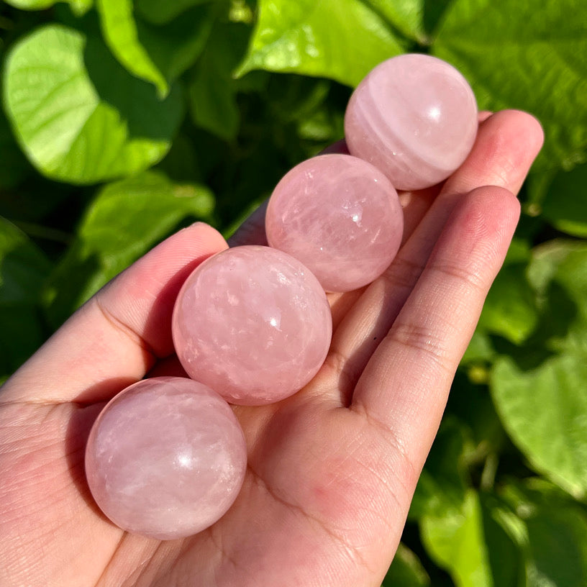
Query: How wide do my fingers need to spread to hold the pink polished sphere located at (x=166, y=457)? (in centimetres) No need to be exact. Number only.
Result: 4
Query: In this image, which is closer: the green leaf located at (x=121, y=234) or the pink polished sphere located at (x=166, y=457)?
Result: pink polished sphere
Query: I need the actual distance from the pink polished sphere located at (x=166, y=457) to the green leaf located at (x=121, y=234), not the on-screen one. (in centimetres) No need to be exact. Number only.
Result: 10
